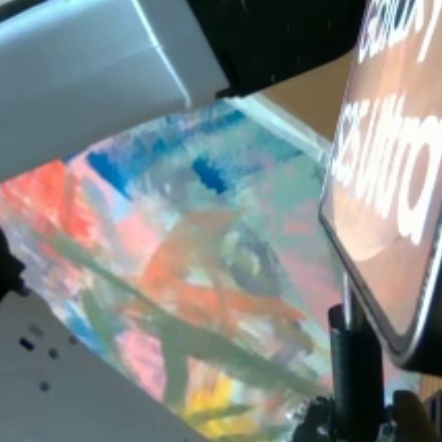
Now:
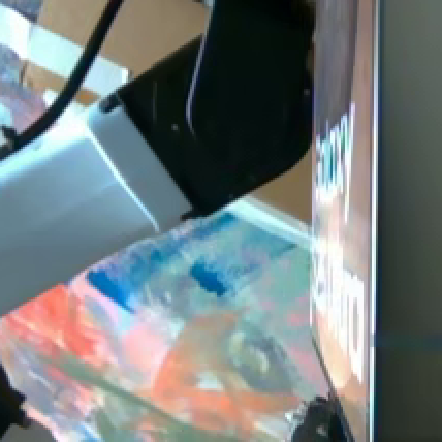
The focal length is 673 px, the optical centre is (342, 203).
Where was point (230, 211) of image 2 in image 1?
[242, 108]
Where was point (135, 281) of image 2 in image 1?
[135, 169]
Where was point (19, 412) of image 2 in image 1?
[18, 279]
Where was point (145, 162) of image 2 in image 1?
[187, 29]
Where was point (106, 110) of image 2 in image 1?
out of view
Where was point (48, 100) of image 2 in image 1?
out of view
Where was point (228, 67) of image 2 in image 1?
out of view
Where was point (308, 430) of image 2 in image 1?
on the gripper
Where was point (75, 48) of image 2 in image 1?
out of view
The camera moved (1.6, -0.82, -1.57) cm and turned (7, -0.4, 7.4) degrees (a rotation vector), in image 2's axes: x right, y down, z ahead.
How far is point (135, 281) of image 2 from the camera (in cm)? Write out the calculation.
Same point in image 1: (135, 169)
Lens distortion: small
With the camera's turn undone = (135, 169) rotated by (-7, 0.4, -7.4) degrees = (142, 278)
Parallax in x = 142 - 135 = 7 px, too small to triangulate
Depth by eye: about 98.8 cm
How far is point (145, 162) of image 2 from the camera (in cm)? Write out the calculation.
Same point in image 1: (187, 29)
Lens distortion: small
With the camera's turn undone = (187, 29) rotated by (-7, 0.4, -7.4) degrees = (180, 135)
Parallax in x = 180 - 145 = 35 px
Pixels from centre = 180 - 342 = -162 px
Depth = (focal length * move right - pixels from centre * move ahead) / parallax = (673 * 1.6 - (-162) * (-1.57)) / 35 = (1076.8 - 254.34) / 35 = 822.46 / 35 = 23.5 cm
